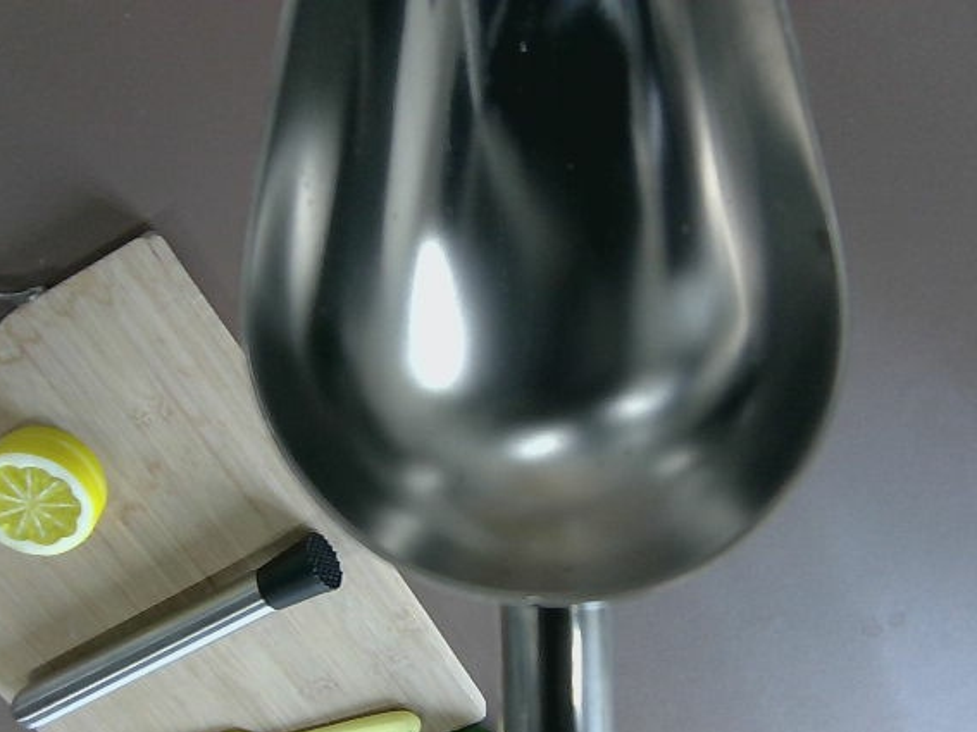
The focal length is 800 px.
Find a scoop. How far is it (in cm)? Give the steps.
Position in the image: (543, 302)
Edges: (266, 413), (822, 413)
Size in pixels = 822 − 266 = 556 px
True size ≈ 8.1 cm
Depth = focal length × true size ÷ size in pixels = 800 × 8.1 ÷ 556 = 11.7 cm
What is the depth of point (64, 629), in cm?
43.8
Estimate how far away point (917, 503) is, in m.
0.452
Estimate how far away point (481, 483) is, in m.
0.107
